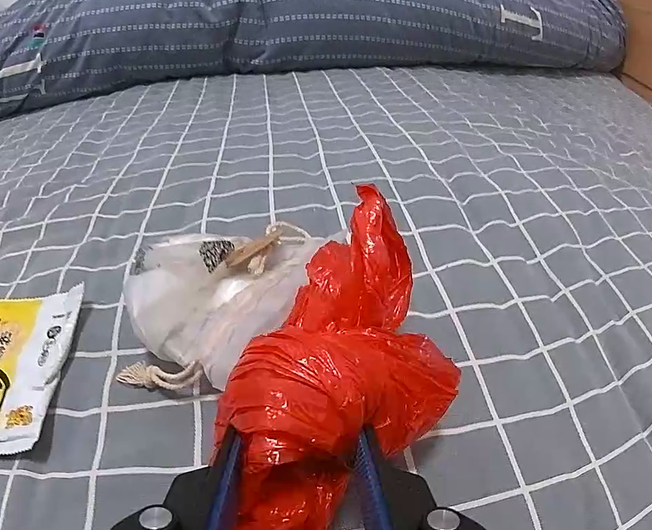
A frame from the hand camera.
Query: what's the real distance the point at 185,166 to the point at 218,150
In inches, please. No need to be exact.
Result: 2 in.
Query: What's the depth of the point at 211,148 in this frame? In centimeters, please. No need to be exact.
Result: 42 cm.
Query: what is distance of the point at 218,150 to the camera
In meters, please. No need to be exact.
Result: 0.41 m.
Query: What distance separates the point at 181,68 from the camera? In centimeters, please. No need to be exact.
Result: 65 cm.
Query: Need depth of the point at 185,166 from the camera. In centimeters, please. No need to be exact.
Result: 38 cm.
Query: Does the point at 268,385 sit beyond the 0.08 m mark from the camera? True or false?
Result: True.
